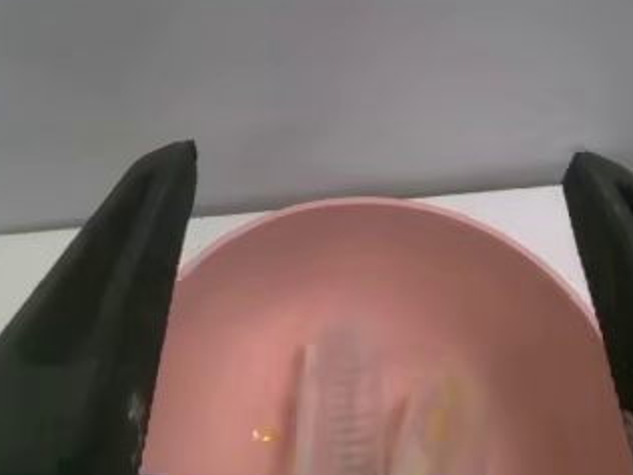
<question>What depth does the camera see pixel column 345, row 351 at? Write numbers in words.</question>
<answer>Twenty-five centimetres</answer>
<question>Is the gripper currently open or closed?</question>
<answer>It is open.</answer>
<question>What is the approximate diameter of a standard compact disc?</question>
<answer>A standard compact disc is about 12 centimetres in diameter.</answer>
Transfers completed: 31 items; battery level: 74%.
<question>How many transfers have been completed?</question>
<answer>31 items.</answer>
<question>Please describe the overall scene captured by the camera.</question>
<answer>A round pink container resembling a bowl rests on a white surface in front of a plain grey background. Some blurry, pale or translucent items and a small shiny yellowish spot are visible inside it. Two dark gripper fingers appear at the left and right edges of the view.</answer>
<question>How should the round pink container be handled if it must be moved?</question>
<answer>Keep it level and grip its rim gently.</answer>
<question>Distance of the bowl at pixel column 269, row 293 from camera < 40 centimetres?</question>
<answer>Yes</answer>
